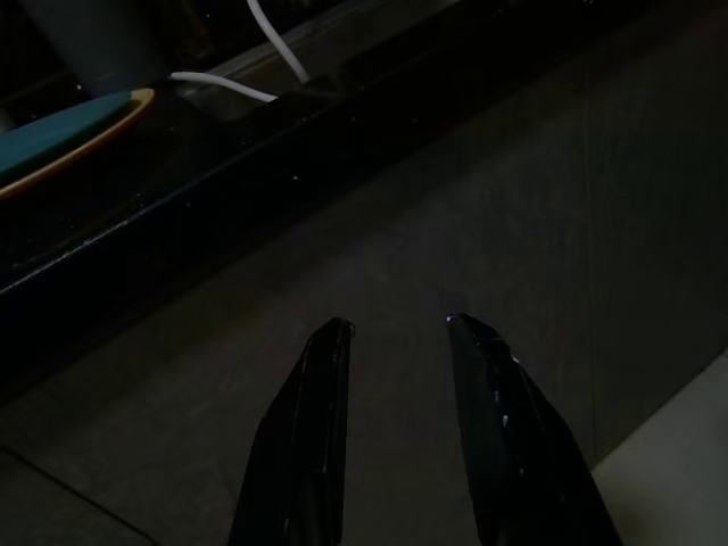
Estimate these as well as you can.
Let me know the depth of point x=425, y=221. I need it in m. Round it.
Maybe 0.35m.
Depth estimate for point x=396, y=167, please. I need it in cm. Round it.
Roughly 32cm.
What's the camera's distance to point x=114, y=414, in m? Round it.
Point x=114, y=414 sits about 0.30m away.
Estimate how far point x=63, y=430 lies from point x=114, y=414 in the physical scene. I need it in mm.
About 29mm.
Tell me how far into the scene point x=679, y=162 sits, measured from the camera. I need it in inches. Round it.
I'd estimate 20in.
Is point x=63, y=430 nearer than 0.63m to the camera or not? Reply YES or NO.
YES
